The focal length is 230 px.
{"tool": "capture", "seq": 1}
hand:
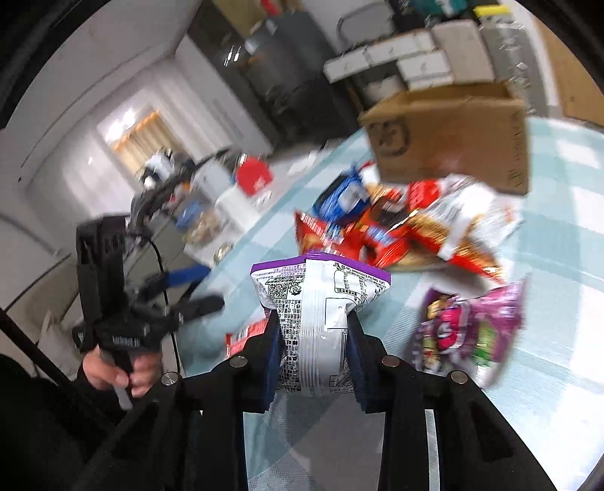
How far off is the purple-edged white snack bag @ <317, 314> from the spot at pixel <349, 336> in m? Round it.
0.02 m
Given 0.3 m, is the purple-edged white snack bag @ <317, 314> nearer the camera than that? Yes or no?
Yes
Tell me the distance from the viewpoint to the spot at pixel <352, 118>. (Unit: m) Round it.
2.16 m
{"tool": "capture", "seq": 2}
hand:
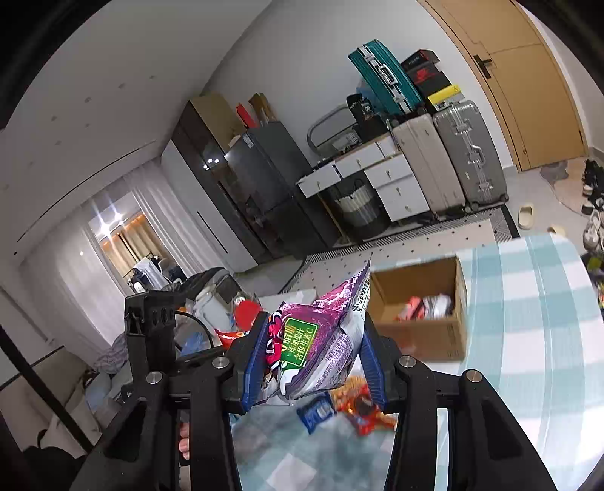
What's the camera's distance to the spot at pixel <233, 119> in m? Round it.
2.61 m
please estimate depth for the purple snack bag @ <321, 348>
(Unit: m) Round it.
0.10 m
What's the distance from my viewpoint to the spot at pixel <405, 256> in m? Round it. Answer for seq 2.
1.69 m
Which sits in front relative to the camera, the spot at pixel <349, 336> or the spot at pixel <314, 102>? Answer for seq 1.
The spot at pixel <349, 336>
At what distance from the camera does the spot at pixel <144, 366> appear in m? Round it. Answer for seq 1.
0.16 m
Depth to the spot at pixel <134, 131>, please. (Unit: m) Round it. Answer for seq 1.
3.05 m
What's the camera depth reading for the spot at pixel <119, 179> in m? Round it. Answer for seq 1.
2.55 m
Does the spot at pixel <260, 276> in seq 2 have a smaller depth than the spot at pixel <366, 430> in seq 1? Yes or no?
No
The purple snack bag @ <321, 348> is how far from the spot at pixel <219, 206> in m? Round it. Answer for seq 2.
3.62 m
